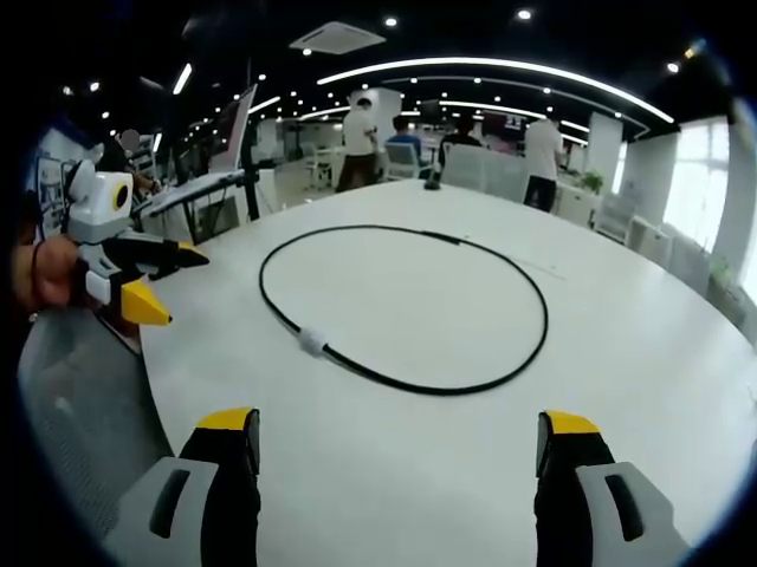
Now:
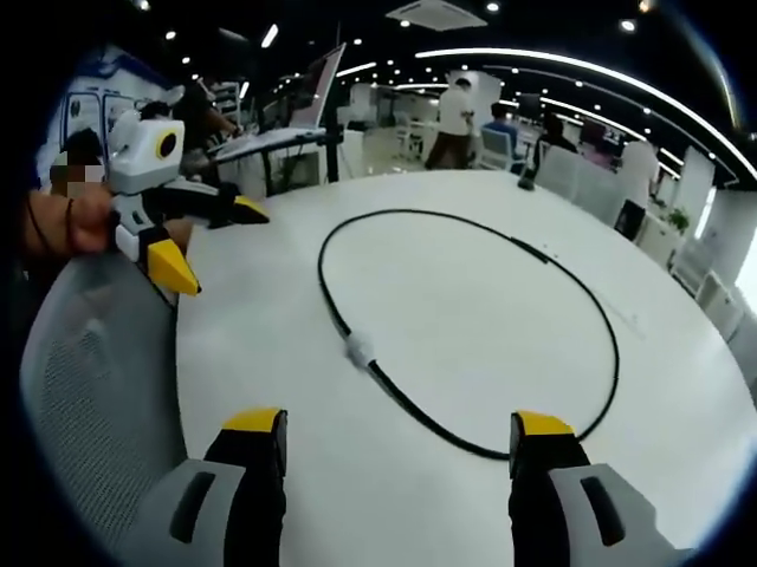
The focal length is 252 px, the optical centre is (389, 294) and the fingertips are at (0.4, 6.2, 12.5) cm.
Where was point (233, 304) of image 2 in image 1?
[194, 335]
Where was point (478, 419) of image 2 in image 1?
[427, 370]
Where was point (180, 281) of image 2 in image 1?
[153, 313]
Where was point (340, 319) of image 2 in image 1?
[289, 322]
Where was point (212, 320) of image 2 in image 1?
[178, 354]
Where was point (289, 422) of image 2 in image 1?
[261, 421]
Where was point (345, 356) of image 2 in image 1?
[301, 349]
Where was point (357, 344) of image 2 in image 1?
[308, 334]
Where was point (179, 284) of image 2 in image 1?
[152, 316]
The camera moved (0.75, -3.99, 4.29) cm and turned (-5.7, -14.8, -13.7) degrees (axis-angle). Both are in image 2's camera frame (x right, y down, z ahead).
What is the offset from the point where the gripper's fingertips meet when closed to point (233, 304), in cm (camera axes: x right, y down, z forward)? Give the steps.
In image 1: (194, 335)
Lens distortion: too large to triangulate
Depth ≈ 26.2 cm
Right of the camera ≈ -18.9 cm
Down from the camera ≈ 1.1 cm
From the fingertips = (right, down, depth) − fingertips = (-18.9, 1.1, 26.2) − (0.4, 6.2, 12.5) = (-19.3, -5.1, 13.7) cm
Between the fingers? no
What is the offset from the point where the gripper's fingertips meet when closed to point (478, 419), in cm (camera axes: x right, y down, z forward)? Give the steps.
In image 1: (427, 370)
Lens distortion: too large to triangulate
Depth ≈ 18.2 cm
Right of the camera ≈ 7.4 cm
Down from the camera ≈ 10.4 cm
From the fingertips = (right, down, depth) − fingertips = (7.4, 10.4, 18.2) − (0.4, 6.2, 12.5) = (7.0, 4.2, 5.7) cm
Between the fingers? no
